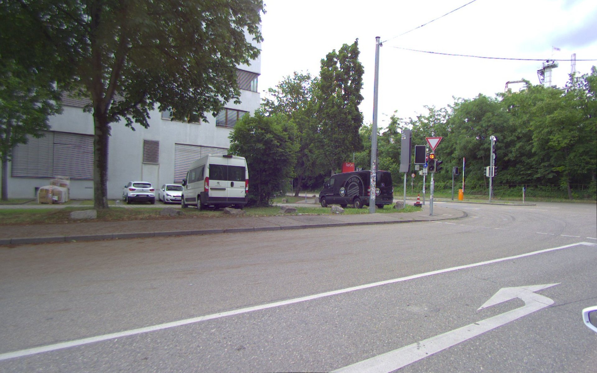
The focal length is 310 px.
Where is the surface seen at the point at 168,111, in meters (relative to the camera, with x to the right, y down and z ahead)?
(-6.13, -3.45, 14.22)

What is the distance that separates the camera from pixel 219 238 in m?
8.37

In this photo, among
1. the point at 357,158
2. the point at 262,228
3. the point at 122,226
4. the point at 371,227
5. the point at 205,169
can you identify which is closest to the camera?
the point at 122,226

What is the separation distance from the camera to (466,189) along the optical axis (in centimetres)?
4110

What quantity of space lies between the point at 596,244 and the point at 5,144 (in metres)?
27.8

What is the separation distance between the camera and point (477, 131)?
37.3 meters

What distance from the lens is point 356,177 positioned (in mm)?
18929

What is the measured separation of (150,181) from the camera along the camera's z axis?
86.9 feet

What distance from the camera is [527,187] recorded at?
115 feet

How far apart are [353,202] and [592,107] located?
27.2 m

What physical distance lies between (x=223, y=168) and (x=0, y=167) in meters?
16.0

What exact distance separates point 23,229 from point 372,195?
13873mm

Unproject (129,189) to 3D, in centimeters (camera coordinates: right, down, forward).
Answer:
(-1192, 4, 2129)

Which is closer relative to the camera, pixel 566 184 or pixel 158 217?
pixel 158 217

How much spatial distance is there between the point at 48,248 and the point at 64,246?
0.27 metres

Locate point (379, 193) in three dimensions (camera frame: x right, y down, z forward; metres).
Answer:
(4.66, 0.27, 18.13)

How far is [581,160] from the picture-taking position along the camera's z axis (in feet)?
96.8

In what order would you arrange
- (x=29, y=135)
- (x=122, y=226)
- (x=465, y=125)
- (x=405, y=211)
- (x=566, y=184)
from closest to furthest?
(x=122, y=226) → (x=405, y=211) → (x=29, y=135) → (x=566, y=184) → (x=465, y=125)

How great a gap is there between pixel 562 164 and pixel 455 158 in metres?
11.6

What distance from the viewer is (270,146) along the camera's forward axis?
638 inches

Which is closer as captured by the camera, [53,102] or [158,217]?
[158,217]

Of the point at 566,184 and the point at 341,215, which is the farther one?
the point at 566,184

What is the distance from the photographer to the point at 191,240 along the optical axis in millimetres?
7945
